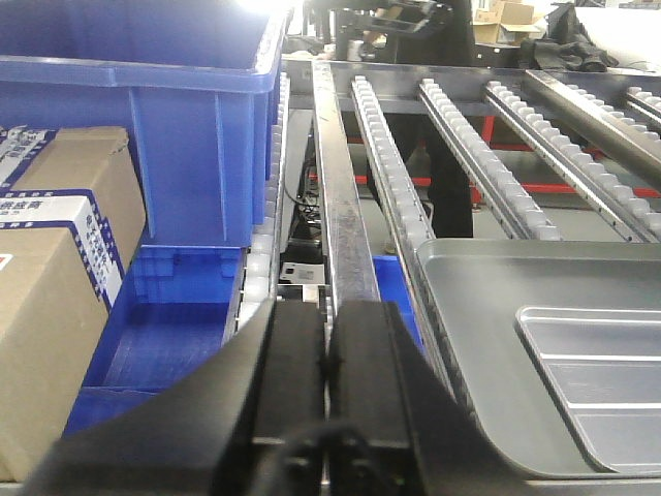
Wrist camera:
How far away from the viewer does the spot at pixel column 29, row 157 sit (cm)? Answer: 36.1 cm
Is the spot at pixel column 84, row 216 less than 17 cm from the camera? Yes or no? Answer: No
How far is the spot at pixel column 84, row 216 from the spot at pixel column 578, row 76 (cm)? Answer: 100.6 cm
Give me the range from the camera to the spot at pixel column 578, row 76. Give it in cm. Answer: 102.9 cm
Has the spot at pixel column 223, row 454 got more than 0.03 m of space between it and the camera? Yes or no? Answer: Yes
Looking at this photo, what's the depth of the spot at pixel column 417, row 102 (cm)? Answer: 110.1 cm
